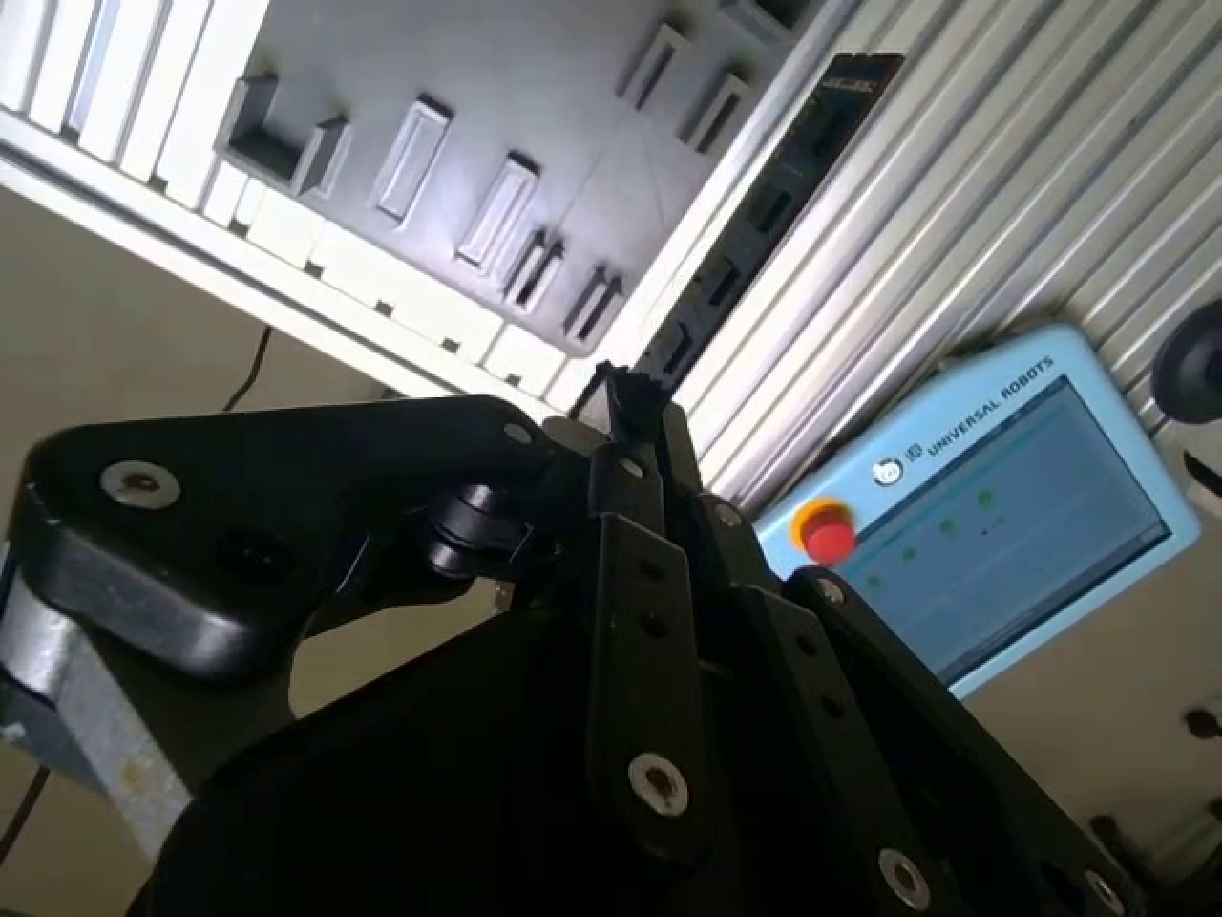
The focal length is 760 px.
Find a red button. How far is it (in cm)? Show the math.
Pixel: (829, 535)
Edge pixels: (820, 512), (836, 561)
Apparent size = sqrt((836 - 820)^2 + (561 - 512)^2) = 52 px
Actual size ≈ 3.0 cm
Distance = focal length * actual size / apparent size = 760 * 3.0 / 52 = 43.8 cm
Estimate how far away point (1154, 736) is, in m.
1.871
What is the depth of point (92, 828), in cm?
179.1
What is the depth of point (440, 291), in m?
0.398
